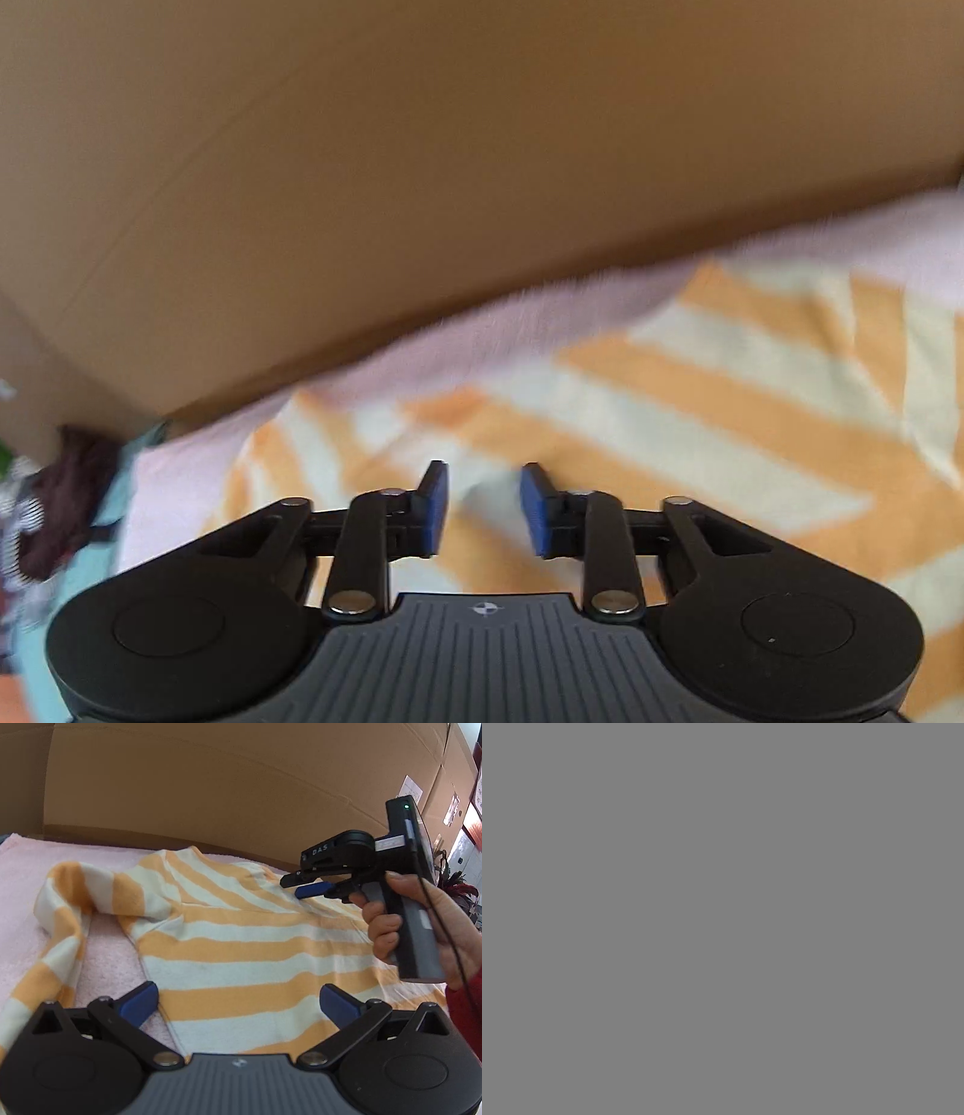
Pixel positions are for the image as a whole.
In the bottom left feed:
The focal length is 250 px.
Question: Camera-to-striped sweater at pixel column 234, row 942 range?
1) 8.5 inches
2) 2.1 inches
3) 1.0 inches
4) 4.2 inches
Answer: 1

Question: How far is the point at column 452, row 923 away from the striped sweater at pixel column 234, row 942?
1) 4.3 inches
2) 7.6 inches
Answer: 2

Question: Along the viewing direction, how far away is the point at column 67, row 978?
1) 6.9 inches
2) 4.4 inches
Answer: 2

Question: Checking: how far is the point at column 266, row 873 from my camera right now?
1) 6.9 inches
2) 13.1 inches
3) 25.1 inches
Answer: 2

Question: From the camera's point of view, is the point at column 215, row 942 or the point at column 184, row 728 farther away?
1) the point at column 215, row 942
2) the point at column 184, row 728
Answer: 2

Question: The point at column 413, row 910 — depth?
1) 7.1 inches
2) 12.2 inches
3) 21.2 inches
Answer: 1

